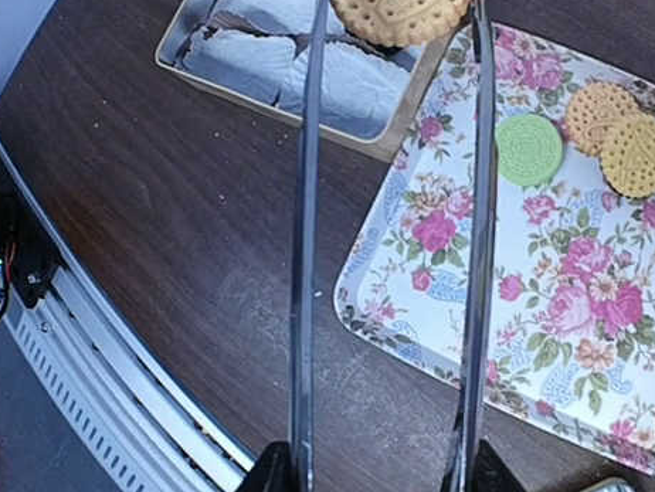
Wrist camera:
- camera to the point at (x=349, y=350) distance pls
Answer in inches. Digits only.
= 12
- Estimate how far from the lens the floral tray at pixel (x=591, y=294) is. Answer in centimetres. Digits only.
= 25
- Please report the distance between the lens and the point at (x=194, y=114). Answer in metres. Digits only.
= 0.36
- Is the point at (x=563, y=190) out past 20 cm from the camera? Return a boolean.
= True
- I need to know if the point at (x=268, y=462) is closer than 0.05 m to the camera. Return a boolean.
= False
